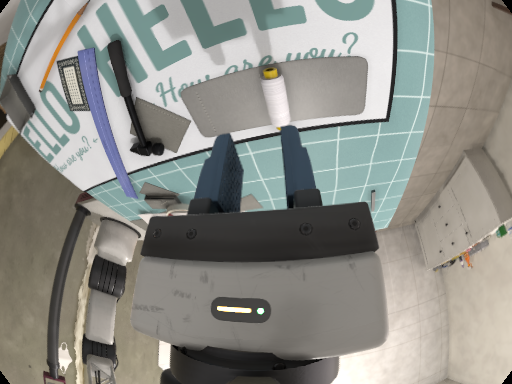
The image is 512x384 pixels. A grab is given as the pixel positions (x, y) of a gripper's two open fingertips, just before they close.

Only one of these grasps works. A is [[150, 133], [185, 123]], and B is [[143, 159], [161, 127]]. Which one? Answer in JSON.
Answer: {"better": "B", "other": "misses"}

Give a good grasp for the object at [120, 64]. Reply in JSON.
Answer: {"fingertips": [[121, 102], [142, 100]]}

